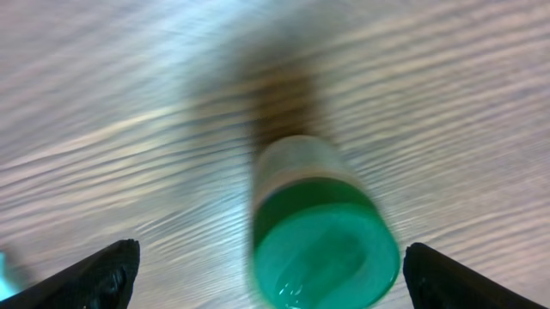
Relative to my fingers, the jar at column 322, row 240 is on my right.
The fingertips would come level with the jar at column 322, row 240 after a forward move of 9 millimetres.
